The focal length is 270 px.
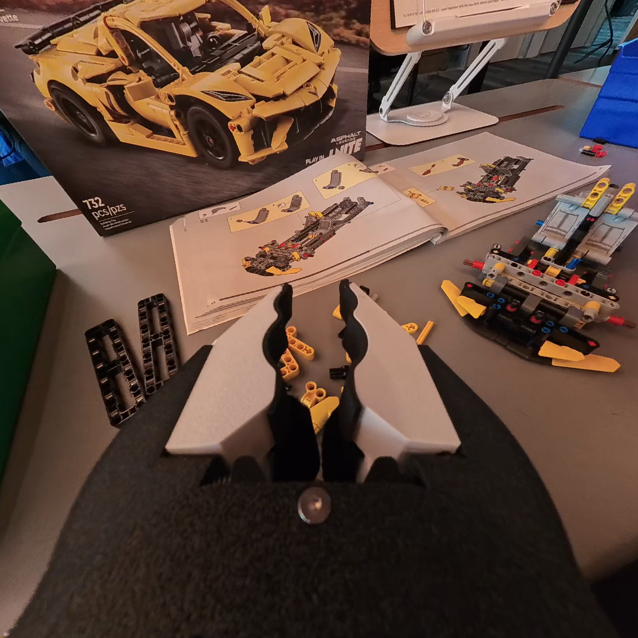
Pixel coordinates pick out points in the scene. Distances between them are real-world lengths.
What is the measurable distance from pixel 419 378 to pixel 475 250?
245 millimetres

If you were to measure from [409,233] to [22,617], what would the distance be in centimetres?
29.3

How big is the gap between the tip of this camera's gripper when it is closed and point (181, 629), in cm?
13.0

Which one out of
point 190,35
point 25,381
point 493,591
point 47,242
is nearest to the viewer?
point 493,591

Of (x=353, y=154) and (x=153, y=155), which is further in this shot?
(x=353, y=154)

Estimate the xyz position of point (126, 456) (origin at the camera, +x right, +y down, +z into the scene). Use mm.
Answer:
(-44, 31, 61)

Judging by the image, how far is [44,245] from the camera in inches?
13.00

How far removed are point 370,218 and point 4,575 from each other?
14.30 inches

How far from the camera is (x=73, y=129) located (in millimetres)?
259

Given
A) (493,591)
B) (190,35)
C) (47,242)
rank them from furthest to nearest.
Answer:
(47,242)
(190,35)
(493,591)

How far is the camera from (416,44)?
1.141 feet

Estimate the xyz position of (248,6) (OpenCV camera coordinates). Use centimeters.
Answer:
(-6.8, -30.0, 25.7)

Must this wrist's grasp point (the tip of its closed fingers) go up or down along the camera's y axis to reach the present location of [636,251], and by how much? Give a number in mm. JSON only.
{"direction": "up", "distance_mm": 49}

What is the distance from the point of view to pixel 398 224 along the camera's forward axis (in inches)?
11.02

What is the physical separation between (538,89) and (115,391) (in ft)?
3.04

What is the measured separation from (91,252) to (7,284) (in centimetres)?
10.9

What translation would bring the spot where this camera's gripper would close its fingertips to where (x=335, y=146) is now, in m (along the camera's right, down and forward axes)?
(0.024, -0.233, 0.231)

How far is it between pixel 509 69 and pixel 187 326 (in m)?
5.19

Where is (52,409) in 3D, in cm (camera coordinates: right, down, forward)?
(-19.3, 6.6, 19.3)

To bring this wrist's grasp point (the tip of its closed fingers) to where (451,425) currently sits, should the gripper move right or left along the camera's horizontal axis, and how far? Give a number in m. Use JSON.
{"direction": "right", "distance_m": 0.034}

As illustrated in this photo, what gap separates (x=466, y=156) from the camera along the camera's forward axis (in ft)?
1.31

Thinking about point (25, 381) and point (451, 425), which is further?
point (25, 381)

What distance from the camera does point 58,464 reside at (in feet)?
0.56

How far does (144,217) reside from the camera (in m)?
0.34

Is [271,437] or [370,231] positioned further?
[370,231]

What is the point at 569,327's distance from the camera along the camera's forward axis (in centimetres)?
18.2

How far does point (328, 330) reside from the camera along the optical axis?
0.729 ft
